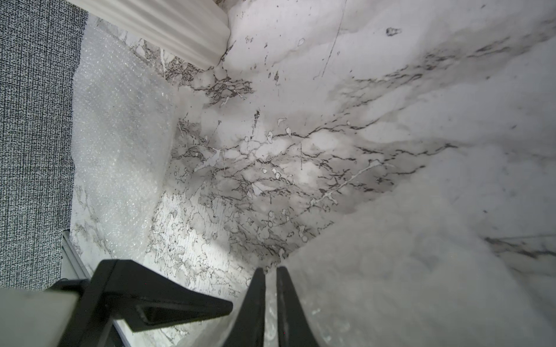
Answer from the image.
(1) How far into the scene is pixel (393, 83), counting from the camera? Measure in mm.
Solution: approximately 127 mm
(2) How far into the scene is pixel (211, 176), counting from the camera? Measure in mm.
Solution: approximately 214 mm
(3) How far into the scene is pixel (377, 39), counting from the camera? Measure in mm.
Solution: approximately 131 mm
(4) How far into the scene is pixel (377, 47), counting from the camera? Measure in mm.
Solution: approximately 131 mm
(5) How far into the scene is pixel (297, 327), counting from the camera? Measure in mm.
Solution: approximately 63 mm
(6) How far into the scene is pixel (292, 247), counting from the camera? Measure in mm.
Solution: approximately 164 mm
